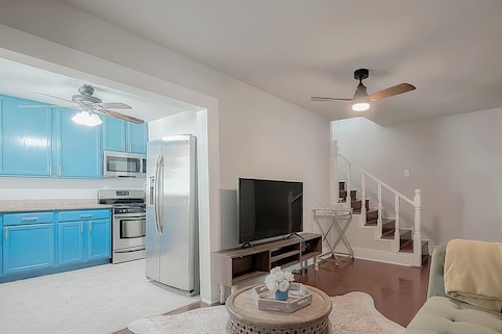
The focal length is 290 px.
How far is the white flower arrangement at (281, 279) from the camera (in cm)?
194.9
